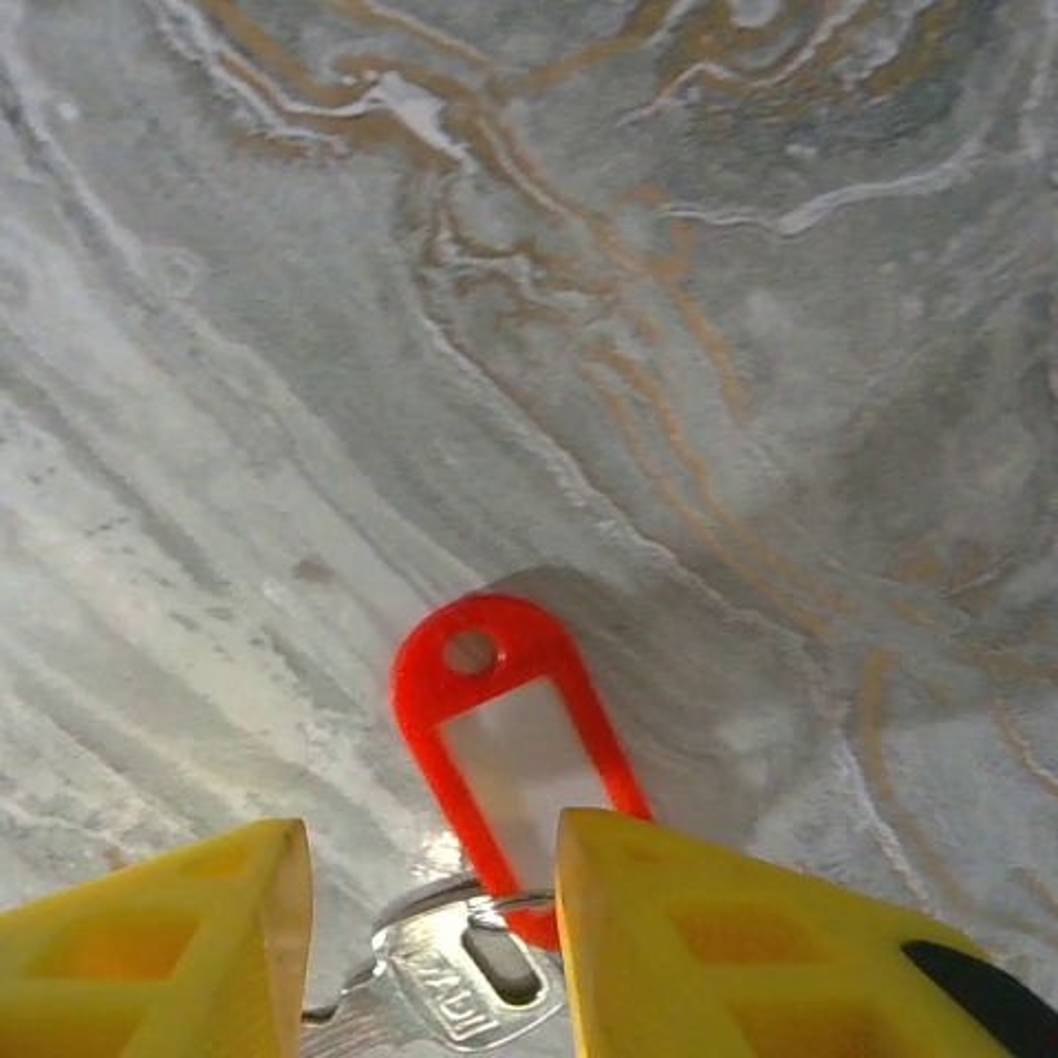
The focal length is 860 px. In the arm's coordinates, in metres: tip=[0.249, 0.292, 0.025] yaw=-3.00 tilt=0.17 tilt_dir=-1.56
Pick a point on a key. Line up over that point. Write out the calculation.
Key: at (457, 986)
Going straight down, the gripper lands at: (433, 806)
Error right in the image: about 0.003 m
Error up in the image: about -0.029 m
Image right, in the arm's axes = (cos(yaw), sin(yaw)) = (cos(-3.00), sin(-3.00)) = (-0.990, -0.141)
Image up, in the arm's axes = (-sin(yaw), cos(yaw)) = (0.141, -0.990)
Move = error right * image right + error up * image up = 0.003 * (-0.990, -0.141) + (-0.029) * (0.141, -0.990) = (-0.007, 0.028) m
New position = tip + move = (0.249, 0.292) + (-0.007, 0.028) = (0.242, 0.320) m
Length of the move = sqrt((-0.007)^2 + 0.028^2) = 0.029 m
Already lined up (within 0.02 m)? 0.029 >= 0.02, so no
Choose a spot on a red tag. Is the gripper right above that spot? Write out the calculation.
Red tag: at (508, 739)
Going straight down, the gripper lands at: (433, 806)
Error right in the image: about 0.008 m
Error up in the image: about 0.009 m
Image right, in the arm's axes = (cos(yaw), sin(yaw)) = (cos(-3.00), sin(-3.00)) = (-0.990, -0.141)
Image up, in the arm's axes = (-sin(yaw), cos(yaw)) = (0.141, -0.990)
Move = error right * image right + error up * image up = 0.008 * (-0.990, -0.141) + 0.009 * (0.141, -0.990) = (-0.007, -0.010) m
New position = tip + move = (0.249, 0.292) + (-0.007, -0.010) = (0.242, 0.282) m
Length of the move = sqrt((-0.007)^2 + (-0.010)^2) = 0.012 m
Lined up (within 0.02 m)? 0.012 < 0.02, so yes
